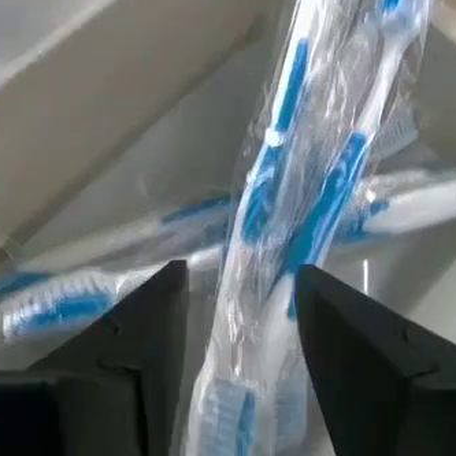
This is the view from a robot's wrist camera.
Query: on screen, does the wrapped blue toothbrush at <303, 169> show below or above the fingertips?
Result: above
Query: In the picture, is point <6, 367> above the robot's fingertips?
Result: no
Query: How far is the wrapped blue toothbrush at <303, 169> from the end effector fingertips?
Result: 4.3 centimeters
